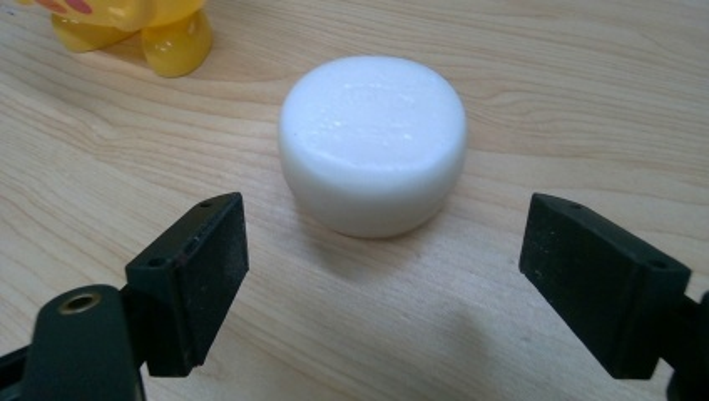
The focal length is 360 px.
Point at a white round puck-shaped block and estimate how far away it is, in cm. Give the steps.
Position in the image: (373, 142)
Edges: (280, 147), (465, 147)
Apparent size = 465 − 280 = 185 px
Actual size ≈ 6.0 cm
Depth = focal length × actual size / apparent size = 360 × 6.0 / 185 = 11.7 cm
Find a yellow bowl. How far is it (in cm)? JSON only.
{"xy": [126, 25], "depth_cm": 15.5}
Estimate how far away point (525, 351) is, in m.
0.12
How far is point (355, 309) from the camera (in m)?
0.12
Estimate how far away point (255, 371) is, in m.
0.11
